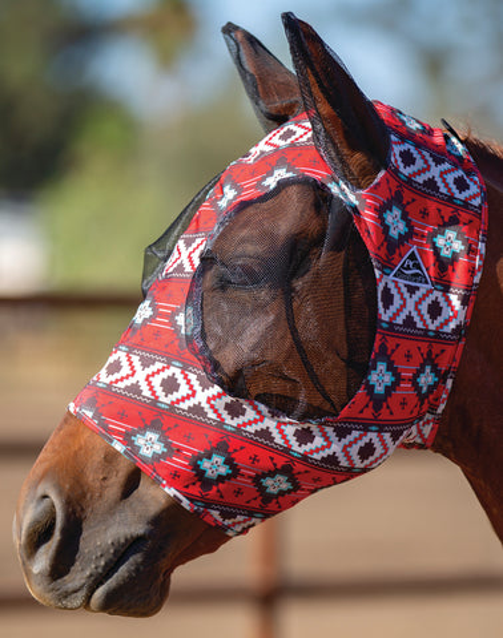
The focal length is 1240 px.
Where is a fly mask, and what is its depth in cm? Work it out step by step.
Pixel: (401, 370)
Endpoints: (149, 473), (473, 162)
Size in the image = sqrt((473 - 149)^2 + (473 - 162)^2) = 449 px
Physical size: about 44.0 cm
Depth = focal length * physical size / size in the image = 1240 * 44.0 / 449 = 121.5 cm
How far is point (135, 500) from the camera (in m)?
1.226
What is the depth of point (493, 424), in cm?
127.1
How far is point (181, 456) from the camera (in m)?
1.213
